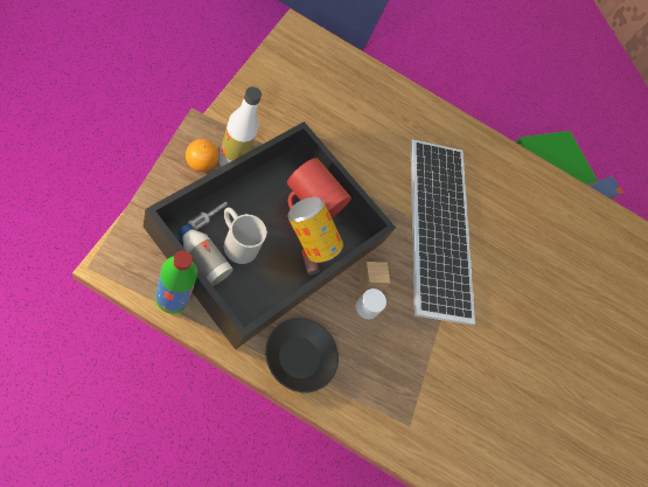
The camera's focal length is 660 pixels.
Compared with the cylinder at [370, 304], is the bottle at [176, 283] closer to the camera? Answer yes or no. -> yes
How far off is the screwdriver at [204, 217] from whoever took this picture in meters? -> around 1.29 m
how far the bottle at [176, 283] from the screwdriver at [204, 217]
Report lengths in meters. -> around 0.22 m
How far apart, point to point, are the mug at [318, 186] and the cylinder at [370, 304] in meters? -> around 0.25 m
